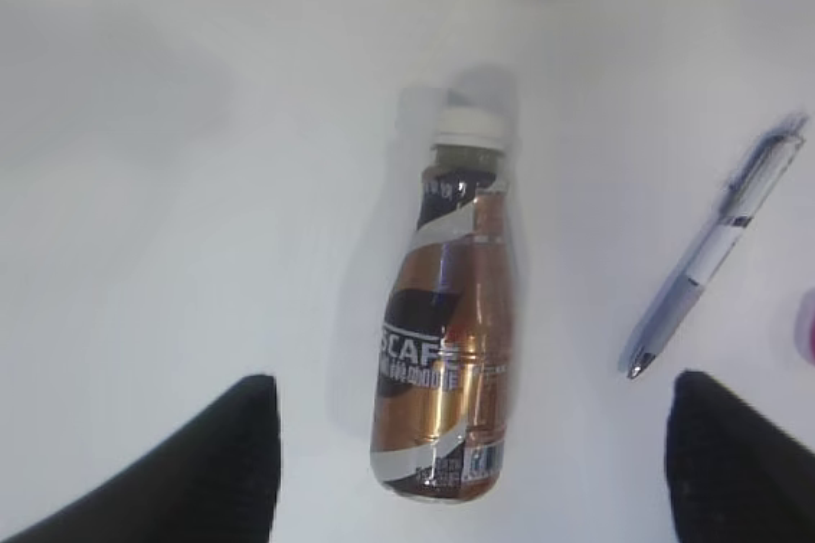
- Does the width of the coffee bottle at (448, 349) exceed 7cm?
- no
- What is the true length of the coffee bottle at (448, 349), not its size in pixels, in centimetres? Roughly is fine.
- The overall length of the coffee bottle at (448, 349) works out to 16cm.
